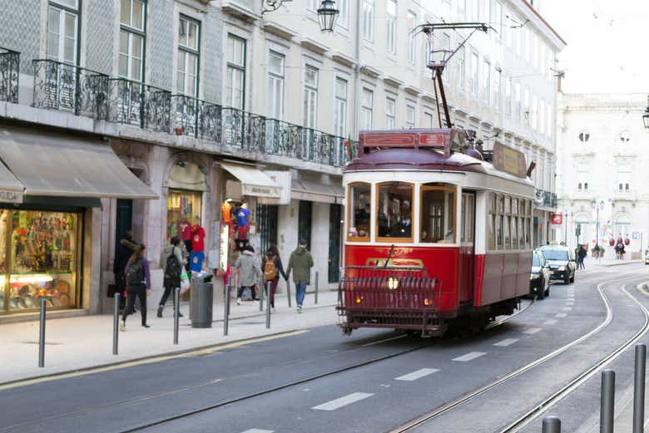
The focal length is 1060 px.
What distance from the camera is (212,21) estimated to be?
26891 millimetres

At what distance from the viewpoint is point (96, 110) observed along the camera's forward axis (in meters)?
21.6

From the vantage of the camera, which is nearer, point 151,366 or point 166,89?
point 151,366

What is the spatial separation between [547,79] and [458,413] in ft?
208

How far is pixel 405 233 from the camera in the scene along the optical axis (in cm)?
1677

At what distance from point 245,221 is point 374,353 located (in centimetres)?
1257

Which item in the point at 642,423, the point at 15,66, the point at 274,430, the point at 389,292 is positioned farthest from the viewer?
the point at 15,66

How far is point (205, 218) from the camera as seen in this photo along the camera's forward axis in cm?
2681

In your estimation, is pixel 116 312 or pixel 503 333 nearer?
pixel 116 312

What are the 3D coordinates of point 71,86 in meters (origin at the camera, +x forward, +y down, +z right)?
(20.95, -2.58, -5.01)

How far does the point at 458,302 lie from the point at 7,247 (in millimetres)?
8804

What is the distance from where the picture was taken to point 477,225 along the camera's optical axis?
1766 cm

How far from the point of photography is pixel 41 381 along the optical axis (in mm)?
12312

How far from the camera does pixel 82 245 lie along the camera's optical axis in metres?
22.1

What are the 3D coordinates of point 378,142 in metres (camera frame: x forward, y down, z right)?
(17.58, -1.23, 0.90)

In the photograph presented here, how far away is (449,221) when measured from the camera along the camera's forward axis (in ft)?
55.3

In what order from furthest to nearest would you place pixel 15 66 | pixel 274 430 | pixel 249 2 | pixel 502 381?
1. pixel 249 2
2. pixel 15 66
3. pixel 502 381
4. pixel 274 430

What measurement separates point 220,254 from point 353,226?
1096 cm

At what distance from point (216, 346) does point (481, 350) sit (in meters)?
4.17

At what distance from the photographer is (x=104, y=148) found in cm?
2178

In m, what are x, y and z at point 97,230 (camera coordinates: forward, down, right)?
(22.23, 0.30, -4.76)

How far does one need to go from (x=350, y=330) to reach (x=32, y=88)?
796 cm

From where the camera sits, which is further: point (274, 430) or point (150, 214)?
point (150, 214)
